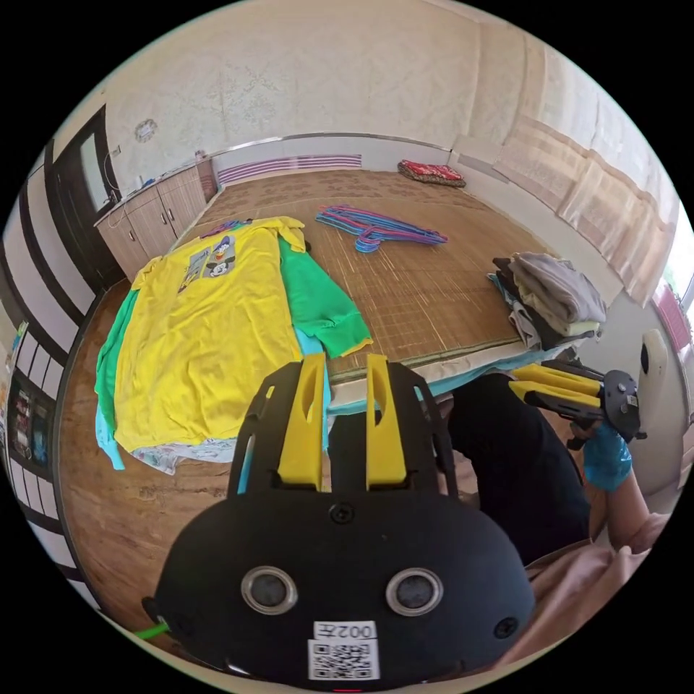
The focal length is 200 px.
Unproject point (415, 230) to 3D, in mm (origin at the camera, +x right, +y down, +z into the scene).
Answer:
(246, -461, 665)

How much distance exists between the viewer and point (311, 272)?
1.674 feet

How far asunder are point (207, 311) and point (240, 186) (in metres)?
1.790

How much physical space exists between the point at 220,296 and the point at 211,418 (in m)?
0.292

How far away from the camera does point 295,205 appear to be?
905mm

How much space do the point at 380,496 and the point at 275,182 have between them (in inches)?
79.07

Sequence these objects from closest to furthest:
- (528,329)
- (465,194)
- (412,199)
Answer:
(528,329)
(412,199)
(465,194)

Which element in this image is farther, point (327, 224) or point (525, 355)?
point (327, 224)

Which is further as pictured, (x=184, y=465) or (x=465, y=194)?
(x=465, y=194)

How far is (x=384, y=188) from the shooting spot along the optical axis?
118.7 cm

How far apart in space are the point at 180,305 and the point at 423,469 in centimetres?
59.0

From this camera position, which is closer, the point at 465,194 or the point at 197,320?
the point at 197,320

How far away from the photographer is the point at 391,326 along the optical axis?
1.492 feet

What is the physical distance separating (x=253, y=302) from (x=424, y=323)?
0.397 m

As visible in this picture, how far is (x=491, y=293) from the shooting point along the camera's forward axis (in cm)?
56.5

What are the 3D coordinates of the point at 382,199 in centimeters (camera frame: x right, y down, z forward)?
(19.2, -91.9, 101.0)

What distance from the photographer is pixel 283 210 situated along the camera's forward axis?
86.7 centimetres

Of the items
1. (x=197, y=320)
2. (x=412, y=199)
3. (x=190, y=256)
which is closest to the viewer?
(x=197, y=320)

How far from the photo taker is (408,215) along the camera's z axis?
876mm

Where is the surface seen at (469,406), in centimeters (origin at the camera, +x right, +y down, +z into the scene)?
(24.7, 11.1, 37.1)

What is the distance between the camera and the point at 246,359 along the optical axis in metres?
0.357

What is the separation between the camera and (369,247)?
61.2cm

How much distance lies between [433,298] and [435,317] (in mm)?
75
